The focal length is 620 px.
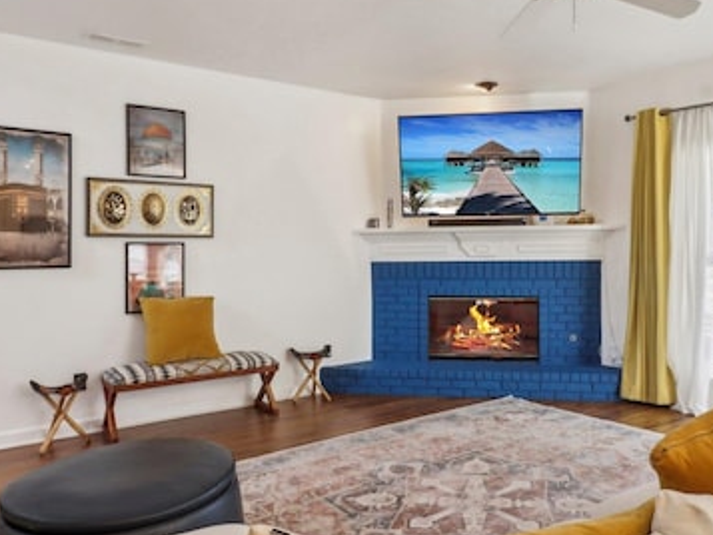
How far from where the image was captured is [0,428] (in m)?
3.92

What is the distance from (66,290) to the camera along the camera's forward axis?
4.15 metres

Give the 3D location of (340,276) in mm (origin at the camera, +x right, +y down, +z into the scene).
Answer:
(-128, 80, 5411)

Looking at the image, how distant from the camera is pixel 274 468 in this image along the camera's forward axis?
132 inches

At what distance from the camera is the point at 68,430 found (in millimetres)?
4139

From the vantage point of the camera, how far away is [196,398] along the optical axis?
4.61 meters

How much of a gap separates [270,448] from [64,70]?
9.03 feet

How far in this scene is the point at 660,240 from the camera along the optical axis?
4.43 meters

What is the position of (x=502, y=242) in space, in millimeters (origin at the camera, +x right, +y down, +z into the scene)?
(1272, -215, 5259)

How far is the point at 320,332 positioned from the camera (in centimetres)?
529

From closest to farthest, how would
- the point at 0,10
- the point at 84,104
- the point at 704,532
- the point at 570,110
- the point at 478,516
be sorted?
the point at 704,532
the point at 478,516
the point at 0,10
the point at 84,104
the point at 570,110

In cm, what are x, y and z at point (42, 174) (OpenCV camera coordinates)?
(-199, -59, 405)

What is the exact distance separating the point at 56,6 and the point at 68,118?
846mm

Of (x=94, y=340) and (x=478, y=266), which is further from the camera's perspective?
(x=478, y=266)

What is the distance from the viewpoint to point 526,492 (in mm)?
2898

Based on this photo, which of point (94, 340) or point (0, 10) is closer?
point (0, 10)

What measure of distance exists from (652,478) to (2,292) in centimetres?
388

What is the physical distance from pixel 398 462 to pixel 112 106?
301cm

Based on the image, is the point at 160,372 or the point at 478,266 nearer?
the point at 160,372

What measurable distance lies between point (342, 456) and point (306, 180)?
2.49 metres

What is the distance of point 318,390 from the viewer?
510cm

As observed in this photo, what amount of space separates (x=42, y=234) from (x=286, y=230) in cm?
177

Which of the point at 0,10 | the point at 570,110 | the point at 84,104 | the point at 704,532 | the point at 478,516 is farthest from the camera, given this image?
the point at 570,110
